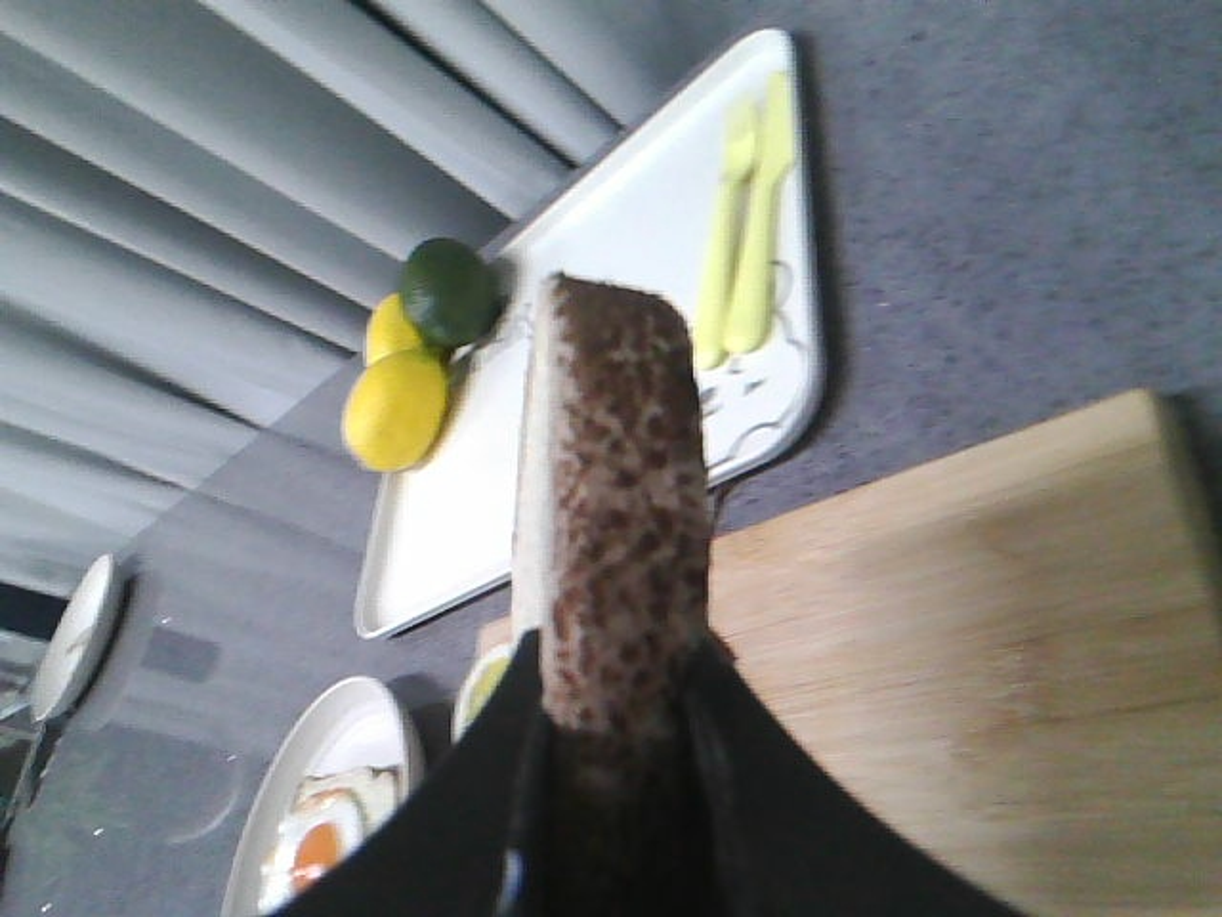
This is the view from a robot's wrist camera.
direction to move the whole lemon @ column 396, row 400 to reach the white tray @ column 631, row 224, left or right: right
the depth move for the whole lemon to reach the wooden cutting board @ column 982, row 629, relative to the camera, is closer
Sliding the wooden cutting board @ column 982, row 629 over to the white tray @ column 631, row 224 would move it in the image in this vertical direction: up.
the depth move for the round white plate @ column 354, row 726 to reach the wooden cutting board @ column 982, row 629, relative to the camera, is closer
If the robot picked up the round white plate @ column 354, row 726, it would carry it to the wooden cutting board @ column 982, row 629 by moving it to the right in the frame.
